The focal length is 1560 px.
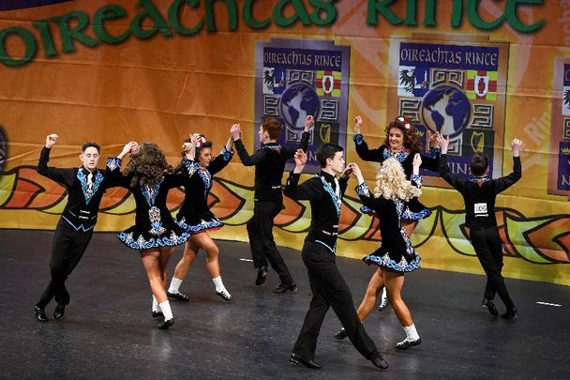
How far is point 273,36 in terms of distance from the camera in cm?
1731

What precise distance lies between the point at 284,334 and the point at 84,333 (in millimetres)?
1607

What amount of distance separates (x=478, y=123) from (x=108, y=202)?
488 cm

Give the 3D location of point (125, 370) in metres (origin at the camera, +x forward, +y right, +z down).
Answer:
(11.13, -1.14, 1.28)

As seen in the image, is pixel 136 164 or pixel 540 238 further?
pixel 540 238

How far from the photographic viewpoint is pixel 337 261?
16.9 meters

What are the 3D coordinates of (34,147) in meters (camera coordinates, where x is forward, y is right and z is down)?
(18.33, -2.94, -0.50)

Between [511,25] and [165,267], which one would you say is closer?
[165,267]

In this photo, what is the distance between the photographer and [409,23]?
16.1m

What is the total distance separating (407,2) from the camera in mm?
16082

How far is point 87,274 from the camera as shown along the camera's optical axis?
1548 cm

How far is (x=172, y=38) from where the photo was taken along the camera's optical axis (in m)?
18.1

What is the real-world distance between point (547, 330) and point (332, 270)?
9.43ft

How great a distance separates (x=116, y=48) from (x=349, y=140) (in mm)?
3153

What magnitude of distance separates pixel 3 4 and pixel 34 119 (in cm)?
138

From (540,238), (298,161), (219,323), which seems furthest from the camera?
(540,238)

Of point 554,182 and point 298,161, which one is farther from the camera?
point 554,182

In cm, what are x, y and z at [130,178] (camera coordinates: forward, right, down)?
(1253, -124, -9)

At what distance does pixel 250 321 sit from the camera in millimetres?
13219

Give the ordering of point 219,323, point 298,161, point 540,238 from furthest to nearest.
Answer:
point 540,238
point 219,323
point 298,161

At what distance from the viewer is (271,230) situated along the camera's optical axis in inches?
583

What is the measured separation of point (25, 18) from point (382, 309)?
6.39 meters

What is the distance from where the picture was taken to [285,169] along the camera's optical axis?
57.4 feet
